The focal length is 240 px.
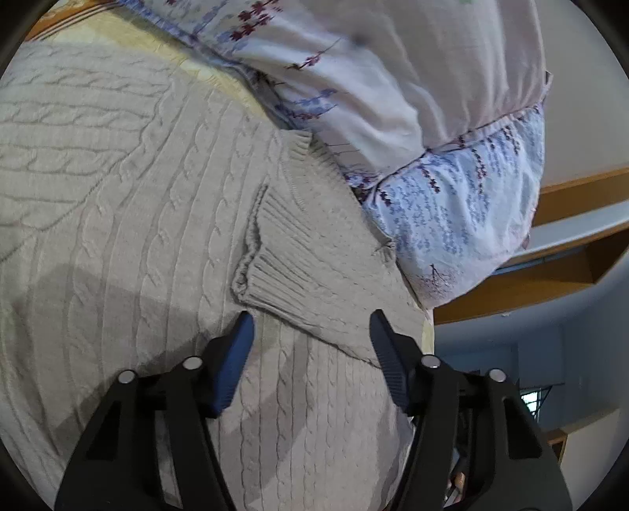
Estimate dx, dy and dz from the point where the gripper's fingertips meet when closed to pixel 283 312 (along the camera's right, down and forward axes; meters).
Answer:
(-0.018, -0.001, 0.014)

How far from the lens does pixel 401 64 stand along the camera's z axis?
5.64 inches

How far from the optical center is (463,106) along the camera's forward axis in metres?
0.180

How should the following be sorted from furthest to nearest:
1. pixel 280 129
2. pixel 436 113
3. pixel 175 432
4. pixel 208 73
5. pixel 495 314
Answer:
pixel 495 314, pixel 436 113, pixel 280 129, pixel 208 73, pixel 175 432

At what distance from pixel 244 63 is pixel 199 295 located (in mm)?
169

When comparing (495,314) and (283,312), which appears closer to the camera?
(283,312)

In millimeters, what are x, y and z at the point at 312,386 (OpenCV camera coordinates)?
(-1, 89, 150)

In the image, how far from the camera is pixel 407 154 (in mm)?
235

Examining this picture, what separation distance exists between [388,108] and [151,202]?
0.196 m

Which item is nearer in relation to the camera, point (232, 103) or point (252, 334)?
point (252, 334)

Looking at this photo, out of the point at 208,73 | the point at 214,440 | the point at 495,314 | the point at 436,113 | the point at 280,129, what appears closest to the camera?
the point at 214,440

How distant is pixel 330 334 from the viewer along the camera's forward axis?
0.182 m

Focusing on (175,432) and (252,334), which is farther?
(252,334)

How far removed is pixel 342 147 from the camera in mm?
204

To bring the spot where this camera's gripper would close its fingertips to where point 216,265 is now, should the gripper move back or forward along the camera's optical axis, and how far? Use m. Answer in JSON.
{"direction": "back", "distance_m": 0.019}

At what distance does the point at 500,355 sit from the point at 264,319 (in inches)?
195.22

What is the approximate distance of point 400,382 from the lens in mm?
75

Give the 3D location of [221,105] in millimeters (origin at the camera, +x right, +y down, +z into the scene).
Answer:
(-59, -97, 124)

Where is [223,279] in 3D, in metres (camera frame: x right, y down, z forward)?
(-0.044, 0.011, 0.114)

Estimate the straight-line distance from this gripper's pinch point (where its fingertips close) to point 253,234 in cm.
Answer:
5.9

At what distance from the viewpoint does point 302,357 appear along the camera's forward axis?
0.490 ft

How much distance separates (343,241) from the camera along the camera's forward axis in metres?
0.233

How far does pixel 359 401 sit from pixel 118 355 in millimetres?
205

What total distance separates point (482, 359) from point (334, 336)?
4.772m

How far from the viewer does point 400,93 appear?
0.172 m

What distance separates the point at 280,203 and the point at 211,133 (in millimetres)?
68

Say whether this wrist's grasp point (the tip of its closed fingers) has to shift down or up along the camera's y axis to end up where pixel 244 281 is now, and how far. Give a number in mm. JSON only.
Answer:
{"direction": "up", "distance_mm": 22}
